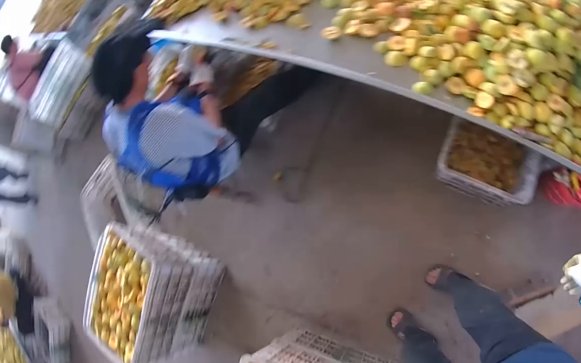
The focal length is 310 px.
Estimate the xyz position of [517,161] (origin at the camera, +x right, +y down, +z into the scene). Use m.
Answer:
(0.892, -0.096, 0.987)

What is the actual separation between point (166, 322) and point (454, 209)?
1.220 m

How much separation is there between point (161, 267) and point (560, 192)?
1.484 metres

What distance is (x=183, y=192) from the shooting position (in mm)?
1155

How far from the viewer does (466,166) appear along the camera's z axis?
1029mm

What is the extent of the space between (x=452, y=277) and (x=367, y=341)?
18.18 inches

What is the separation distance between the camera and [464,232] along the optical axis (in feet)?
3.498

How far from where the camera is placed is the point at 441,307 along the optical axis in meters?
1.043

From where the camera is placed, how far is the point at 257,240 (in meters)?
1.308

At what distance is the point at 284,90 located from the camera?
1.237 m

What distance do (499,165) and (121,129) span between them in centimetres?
132.2

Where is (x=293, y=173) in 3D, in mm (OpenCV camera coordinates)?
(14, -36, 1349)

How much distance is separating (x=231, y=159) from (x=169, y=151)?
0.987 feet

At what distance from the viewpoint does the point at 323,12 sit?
3.308 feet

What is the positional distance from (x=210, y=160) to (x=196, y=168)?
0.060 metres

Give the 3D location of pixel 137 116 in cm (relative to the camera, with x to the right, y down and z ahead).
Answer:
(-45.8, -18.8, 80.8)

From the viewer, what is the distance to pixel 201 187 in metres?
1.183

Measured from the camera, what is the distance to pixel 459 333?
3.248 feet
